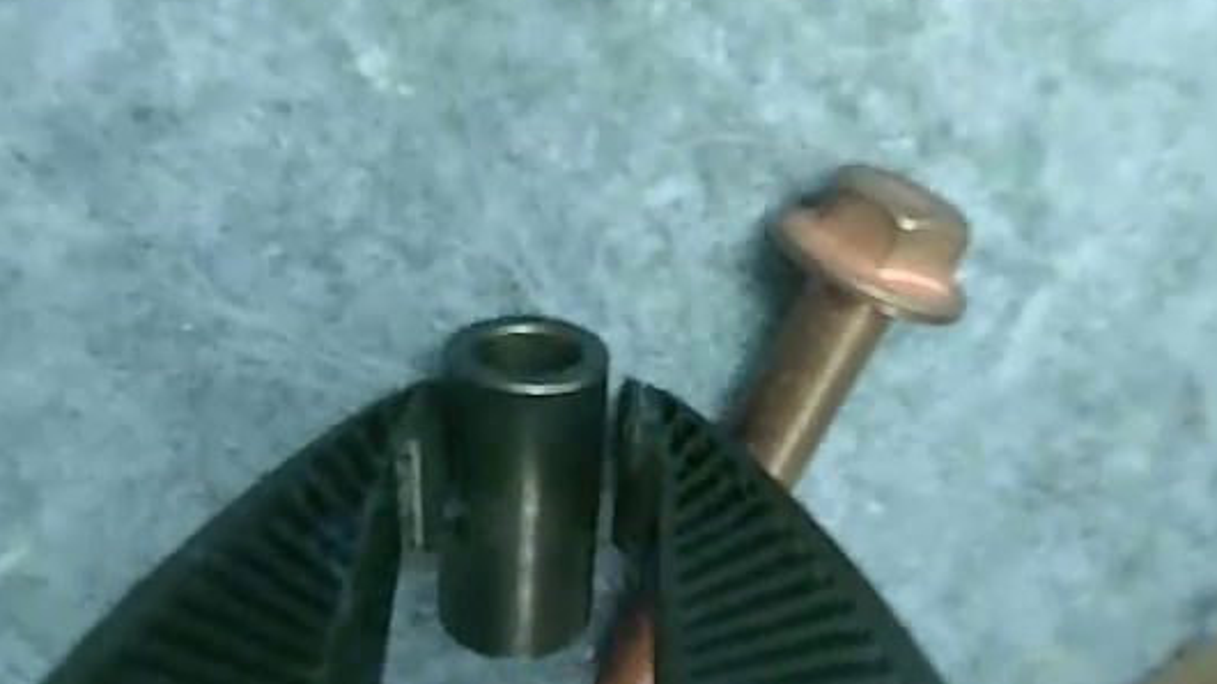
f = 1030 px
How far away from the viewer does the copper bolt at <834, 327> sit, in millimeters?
Roughly 106 mm from the viewpoint.
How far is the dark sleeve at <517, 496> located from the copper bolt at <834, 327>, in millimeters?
Close to 37 mm.
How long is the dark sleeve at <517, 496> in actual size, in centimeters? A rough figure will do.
4 cm, roughly.
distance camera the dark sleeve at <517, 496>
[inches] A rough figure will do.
Somewhere near 4 in.
